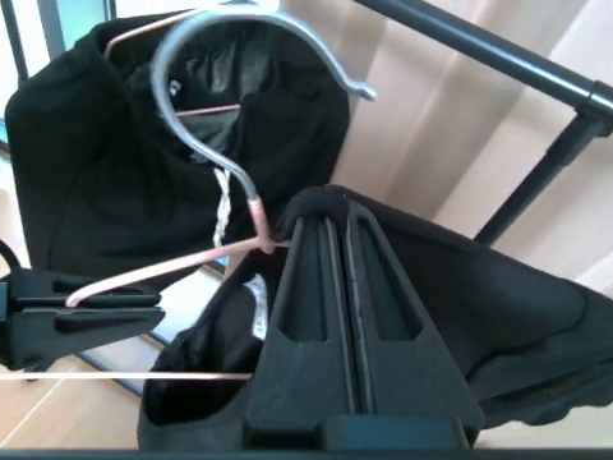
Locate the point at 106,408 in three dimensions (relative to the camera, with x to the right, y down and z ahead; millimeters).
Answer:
(-544, 485, 1111)

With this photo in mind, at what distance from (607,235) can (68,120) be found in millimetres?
779

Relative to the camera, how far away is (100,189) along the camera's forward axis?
1.823 feet

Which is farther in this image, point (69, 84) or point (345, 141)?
point (345, 141)

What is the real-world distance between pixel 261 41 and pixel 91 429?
3.483 feet

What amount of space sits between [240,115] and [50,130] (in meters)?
0.246

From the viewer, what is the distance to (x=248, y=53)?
0.541m

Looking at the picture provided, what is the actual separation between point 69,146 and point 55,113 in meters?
0.044

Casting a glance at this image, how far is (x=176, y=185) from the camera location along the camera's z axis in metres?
0.598

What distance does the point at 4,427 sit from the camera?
3.327ft

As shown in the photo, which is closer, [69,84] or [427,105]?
[69,84]

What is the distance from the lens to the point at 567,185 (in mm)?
624

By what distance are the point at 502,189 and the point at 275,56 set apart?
1.374ft

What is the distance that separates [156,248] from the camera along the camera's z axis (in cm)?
62.3

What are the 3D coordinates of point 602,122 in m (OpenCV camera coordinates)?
(0.228, -0.083, 0.318)

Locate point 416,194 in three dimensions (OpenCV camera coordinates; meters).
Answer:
(0.199, -0.064, 0.751)

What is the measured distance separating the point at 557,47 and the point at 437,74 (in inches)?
5.73

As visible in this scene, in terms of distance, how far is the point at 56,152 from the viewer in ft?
1.573

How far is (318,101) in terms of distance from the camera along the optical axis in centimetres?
65.4

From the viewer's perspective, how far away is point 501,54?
317 mm
